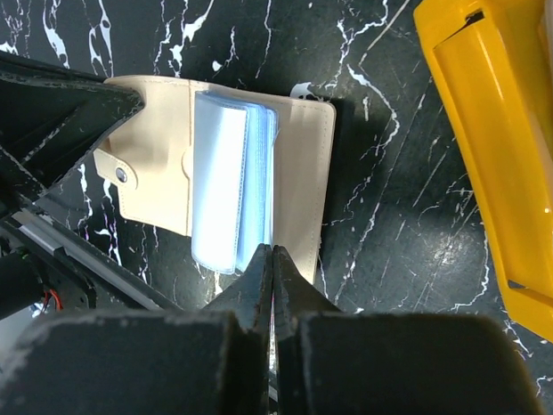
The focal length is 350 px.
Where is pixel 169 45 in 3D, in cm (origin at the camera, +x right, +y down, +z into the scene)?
(-6.5, -9.8, 21.2)

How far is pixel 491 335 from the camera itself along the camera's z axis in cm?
3.3

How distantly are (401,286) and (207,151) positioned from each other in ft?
0.406

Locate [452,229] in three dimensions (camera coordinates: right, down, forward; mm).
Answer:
(82, 10, 161)

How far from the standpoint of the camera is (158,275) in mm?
295

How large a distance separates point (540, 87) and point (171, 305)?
0.286 metres

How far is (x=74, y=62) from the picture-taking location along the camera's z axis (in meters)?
0.263

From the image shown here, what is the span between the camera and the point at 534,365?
0.162 m

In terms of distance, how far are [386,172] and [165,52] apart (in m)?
0.153

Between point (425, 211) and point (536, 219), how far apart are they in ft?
0.197

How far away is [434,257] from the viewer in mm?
170

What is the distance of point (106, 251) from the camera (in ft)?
1.070

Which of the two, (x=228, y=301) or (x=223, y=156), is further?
(x=223, y=156)

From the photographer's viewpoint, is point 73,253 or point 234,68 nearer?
point 234,68

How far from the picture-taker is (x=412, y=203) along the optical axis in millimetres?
167

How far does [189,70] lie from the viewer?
210mm

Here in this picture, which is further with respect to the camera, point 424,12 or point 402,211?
point 402,211

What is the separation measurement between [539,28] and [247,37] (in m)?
0.128

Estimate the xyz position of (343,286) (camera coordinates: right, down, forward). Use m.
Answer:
(0.039, 0.046, 0.203)

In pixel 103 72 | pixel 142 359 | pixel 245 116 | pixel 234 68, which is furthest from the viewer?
pixel 103 72

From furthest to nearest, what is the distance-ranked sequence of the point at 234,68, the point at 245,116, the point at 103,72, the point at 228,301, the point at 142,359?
the point at 103,72 → the point at 234,68 → the point at 245,116 → the point at 228,301 → the point at 142,359

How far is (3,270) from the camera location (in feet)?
1.190

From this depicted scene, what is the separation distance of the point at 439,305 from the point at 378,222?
53 millimetres
